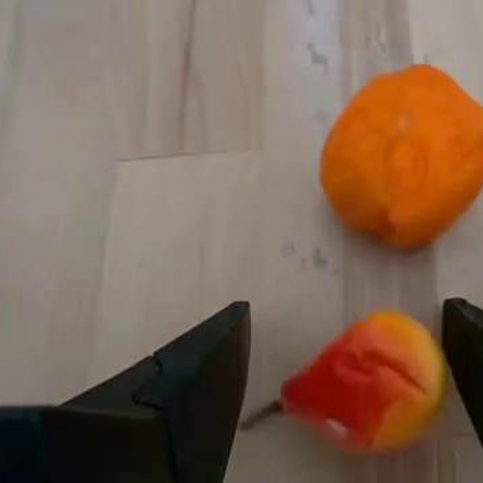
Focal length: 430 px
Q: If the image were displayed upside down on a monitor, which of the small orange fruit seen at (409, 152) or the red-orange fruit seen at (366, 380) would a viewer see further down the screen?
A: the small orange fruit
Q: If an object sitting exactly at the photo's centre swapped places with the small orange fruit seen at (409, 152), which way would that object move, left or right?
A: right
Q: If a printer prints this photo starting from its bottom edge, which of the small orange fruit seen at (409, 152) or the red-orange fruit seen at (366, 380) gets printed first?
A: the red-orange fruit
